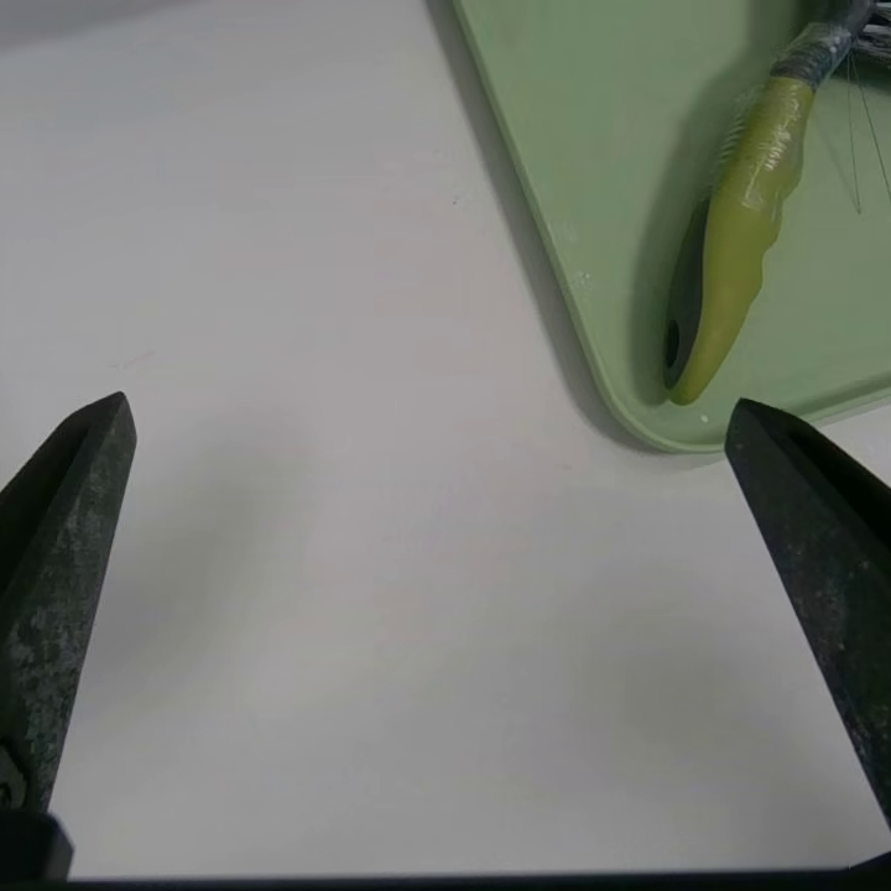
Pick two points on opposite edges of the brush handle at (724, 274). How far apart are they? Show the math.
Physical size ≈ 11.8 cm
Edges: (679, 403), (794, 77)
Apparent size = sqrt((794 - 679)^2 + (403 - 77)^2) = 346 px
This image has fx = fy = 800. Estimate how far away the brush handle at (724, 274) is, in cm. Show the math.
Depth = focal length * physical size / apparent size = 800 * 11.8 / 346 = 27.3 cm
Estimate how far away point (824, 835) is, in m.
0.259
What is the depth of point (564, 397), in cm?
28.1
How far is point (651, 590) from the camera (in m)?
0.271
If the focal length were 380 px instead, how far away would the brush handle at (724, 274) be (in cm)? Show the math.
Depth = focal length * physical size / apparent size = 380 * 11.8 / 346 = 13.0 cm
